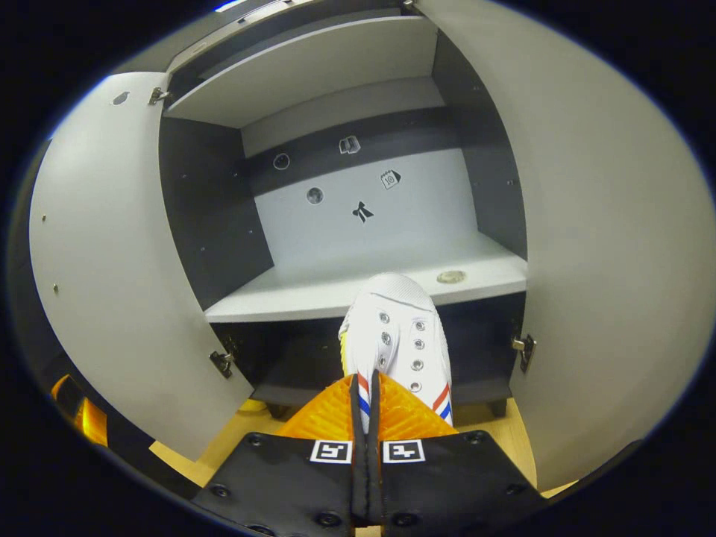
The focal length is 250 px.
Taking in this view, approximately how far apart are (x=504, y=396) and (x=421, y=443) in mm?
287

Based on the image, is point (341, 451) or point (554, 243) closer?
point (341, 451)

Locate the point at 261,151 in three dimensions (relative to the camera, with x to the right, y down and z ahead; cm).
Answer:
(-23.0, -31.3, 46.7)

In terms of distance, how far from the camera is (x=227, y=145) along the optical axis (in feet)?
1.380

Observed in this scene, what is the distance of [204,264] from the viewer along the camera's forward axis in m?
0.352

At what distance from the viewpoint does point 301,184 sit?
48.6cm

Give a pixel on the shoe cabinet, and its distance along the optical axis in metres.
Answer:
(363,224), 0.500 metres

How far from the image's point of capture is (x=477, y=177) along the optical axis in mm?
366

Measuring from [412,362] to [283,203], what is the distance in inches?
19.09

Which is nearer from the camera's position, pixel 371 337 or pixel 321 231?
pixel 371 337

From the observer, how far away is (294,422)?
0.266ft

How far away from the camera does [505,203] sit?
271mm

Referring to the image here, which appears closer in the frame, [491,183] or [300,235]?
[491,183]

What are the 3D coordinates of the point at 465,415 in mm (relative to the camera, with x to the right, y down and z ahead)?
(193, 304, 322)

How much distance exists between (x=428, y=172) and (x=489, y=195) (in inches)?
5.95

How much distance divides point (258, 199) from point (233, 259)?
18.7 centimetres

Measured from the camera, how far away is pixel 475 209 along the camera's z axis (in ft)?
1.453

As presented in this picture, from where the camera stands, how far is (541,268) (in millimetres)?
180
